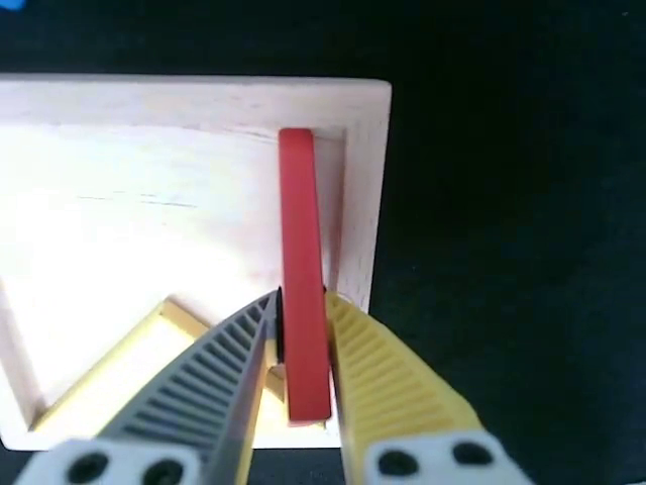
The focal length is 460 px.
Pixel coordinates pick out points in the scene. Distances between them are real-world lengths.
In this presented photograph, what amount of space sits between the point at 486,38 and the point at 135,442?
0.109 m

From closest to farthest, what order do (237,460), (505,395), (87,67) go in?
(237,460), (87,67), (505,395)

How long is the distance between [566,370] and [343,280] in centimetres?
8.6

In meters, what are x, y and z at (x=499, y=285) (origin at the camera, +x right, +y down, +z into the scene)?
(0.056, 0.015, 0.138)

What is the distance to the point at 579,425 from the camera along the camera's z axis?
6.69 inches

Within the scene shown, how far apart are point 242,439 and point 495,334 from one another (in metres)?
0.093

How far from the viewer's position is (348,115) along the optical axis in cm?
11.1

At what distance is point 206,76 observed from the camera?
0.109 meters

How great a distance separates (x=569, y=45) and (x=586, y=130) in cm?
2.2

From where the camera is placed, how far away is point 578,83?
0.109m

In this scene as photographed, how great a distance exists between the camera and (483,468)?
0.071 m

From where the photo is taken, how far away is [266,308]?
11.7 cm

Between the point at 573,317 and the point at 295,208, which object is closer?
the point at 295,208

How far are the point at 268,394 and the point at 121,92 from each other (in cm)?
10.1

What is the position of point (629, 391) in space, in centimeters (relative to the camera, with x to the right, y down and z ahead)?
(11.2, 5.5, 16.2)

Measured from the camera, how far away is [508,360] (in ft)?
0.504

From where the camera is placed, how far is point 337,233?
130mm

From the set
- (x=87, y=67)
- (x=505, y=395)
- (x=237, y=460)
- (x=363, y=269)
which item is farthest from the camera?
(x=505, y=395)

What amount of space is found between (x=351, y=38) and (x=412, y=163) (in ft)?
0.112

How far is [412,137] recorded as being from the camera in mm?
116

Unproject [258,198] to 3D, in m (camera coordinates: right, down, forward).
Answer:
(-0.014, -0.010, 0.123)

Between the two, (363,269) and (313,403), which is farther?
(363,269)

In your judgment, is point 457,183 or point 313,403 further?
point 457,183
